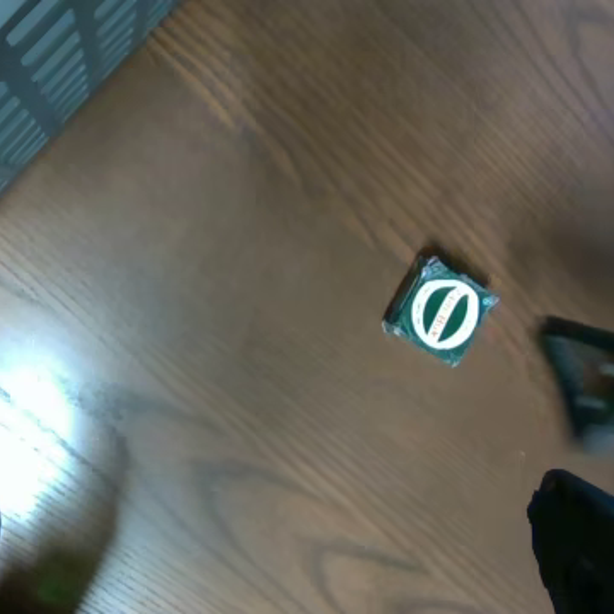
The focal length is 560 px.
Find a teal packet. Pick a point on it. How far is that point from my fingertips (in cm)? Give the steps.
Where the fingertips would meet: at (254, 504), depth ≈ 9.5 cm
Teal packet: at (439, 307), depth ≈ 41.2 cm
Ahead = object depth - fingertip depth = 41.2 - 9.5 = 31.7 cm
Right of the fingertips ≈ 13.5 cm
Down from the fingertips ≈ -3.4 cm
Total distance = sqrt(ahead^2 + right^2 + down^2) = sqrt(31.7^2 + 13.5^2 + (-3.4)^2) = 34.6 cm
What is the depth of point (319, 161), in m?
0.41
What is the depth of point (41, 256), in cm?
38.3
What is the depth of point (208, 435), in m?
0.42
